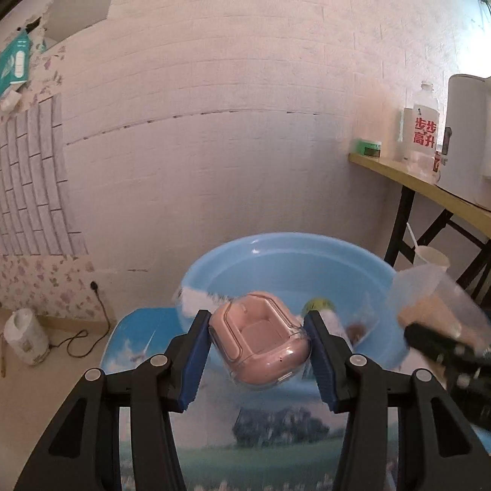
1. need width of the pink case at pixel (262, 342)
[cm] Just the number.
3.8
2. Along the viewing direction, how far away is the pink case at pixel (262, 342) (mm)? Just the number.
96
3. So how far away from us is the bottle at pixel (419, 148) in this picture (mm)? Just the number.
367
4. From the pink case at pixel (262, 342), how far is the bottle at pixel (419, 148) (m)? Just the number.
0.509
